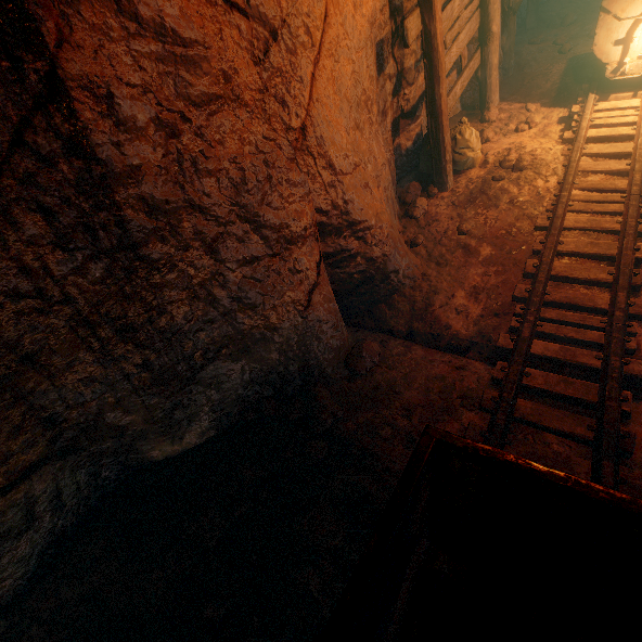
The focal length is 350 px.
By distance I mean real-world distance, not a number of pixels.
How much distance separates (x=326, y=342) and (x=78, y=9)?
288cm

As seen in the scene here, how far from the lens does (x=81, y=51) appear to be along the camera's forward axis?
1890 millimetres

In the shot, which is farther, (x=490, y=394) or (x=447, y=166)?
(x=447, y=166)

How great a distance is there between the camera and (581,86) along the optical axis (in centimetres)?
599

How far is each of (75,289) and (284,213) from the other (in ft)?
5.72

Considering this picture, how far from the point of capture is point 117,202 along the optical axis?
2.24 meters

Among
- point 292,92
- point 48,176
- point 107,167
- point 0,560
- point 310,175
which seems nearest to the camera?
point 48,176

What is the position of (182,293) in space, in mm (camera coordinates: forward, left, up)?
(2854, 1120, 221)

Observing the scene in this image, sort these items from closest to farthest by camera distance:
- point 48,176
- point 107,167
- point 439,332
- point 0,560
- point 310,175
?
1. point 48,176
2. point 107,167
3. point 0,560
4. point 310,175
5. point 439,332

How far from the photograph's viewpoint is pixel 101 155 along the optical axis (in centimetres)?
209

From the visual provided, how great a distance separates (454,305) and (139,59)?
367 cm

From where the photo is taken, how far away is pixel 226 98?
2.59 m

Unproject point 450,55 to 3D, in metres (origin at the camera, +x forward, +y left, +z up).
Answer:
(5.10, -1.89, 3.84)

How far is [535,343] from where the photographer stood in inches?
135

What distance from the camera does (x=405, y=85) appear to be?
5.12 meters

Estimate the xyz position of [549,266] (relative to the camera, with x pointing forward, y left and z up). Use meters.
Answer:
(3.97, -2.64, 0.63)

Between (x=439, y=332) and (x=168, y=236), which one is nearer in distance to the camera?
(x=168, y=236)

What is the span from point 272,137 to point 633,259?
155 inches

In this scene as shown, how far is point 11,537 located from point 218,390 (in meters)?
1.66

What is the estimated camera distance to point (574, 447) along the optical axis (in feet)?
8.78

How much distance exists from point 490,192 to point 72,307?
537 cm

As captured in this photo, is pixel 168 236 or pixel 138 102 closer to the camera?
pixel 138 102

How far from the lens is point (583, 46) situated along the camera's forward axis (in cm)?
680
